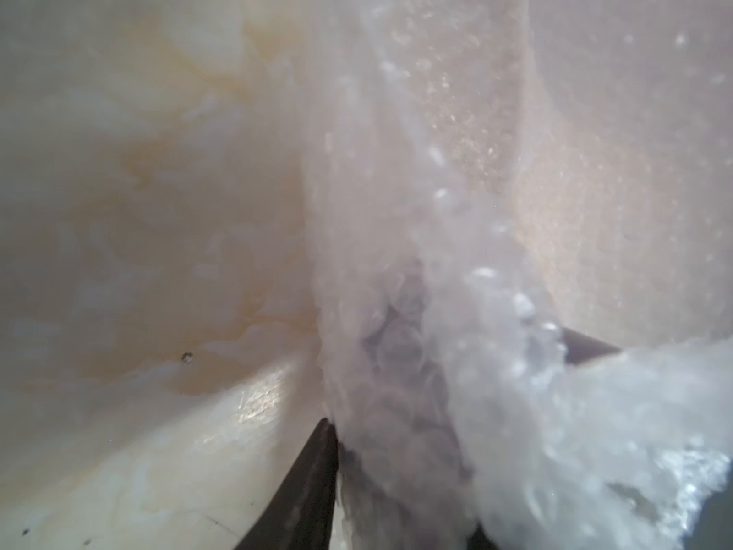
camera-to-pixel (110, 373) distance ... 0.106 metres
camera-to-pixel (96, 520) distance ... 0.112 metres
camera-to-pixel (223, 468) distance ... 0.125 metres
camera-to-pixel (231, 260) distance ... 0.113 metres
